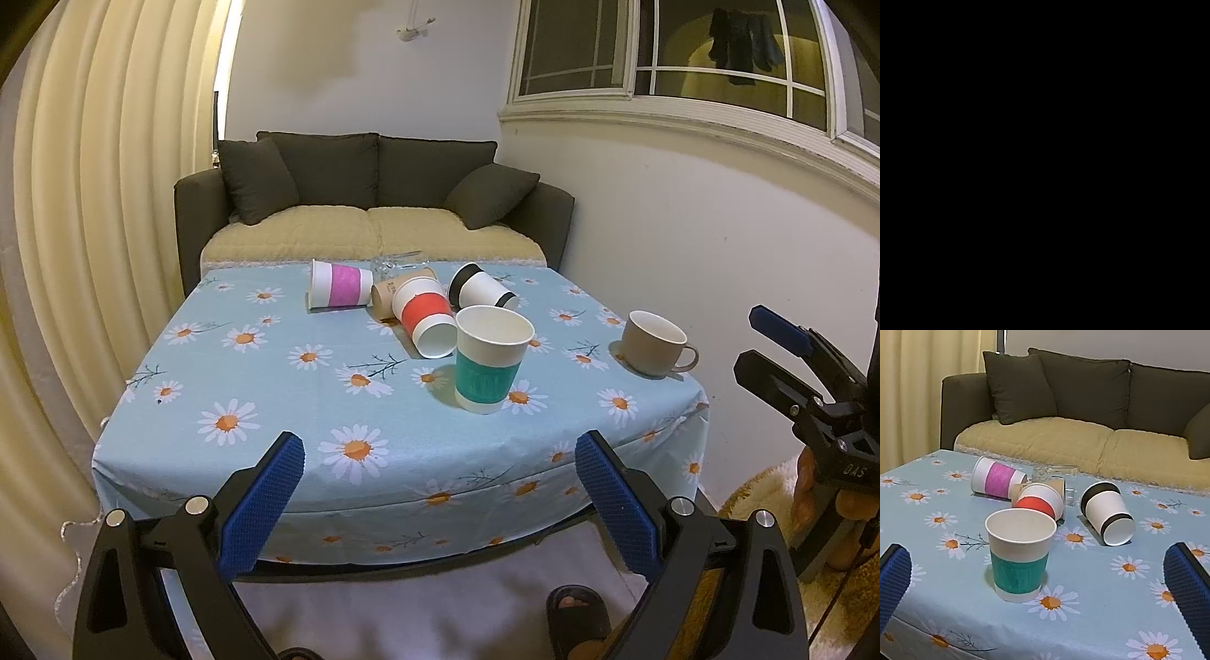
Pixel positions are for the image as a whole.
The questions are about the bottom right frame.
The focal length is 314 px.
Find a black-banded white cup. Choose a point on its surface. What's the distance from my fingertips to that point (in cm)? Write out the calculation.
Where the fingertips would meet: pixel (1038, 547), depth ≈ 12.9 cm
Black-banded white cup: pixel (1108, 513), depth ≈ 45.3 cm
Ahead = object depth - fingertip depth = 45.3 - 12.9 = 32.4 cm
Right of the fingertips ≈ 10.7 cm
Down from the fingertips ≈ 4.1 cm
Distance = √(ahead² + right² + down²) = √(32.4² + 10.7² + 4.1²) = 34.4 cm
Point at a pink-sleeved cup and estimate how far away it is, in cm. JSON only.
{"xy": [997, 479], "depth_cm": 56.9}
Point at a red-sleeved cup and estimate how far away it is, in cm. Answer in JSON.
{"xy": [1039, 500], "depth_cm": 45.3}
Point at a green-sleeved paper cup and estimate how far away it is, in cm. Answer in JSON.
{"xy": [1020, 554], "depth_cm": 29.9}
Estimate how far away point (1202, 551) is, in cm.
43.7
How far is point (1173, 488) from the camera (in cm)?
94.4
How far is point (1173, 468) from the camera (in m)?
0.961
